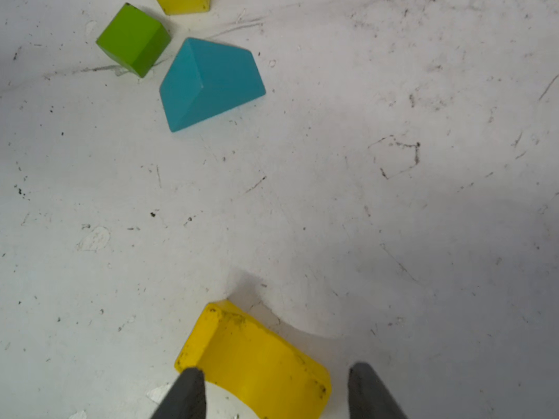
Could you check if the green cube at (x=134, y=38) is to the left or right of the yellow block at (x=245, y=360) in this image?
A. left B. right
A

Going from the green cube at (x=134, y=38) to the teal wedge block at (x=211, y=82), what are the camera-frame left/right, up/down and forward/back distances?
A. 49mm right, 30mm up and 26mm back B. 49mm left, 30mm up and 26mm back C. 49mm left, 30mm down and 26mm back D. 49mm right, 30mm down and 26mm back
D

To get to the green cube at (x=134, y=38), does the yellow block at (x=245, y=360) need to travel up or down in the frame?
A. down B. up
B

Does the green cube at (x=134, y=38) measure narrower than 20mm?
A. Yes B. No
B

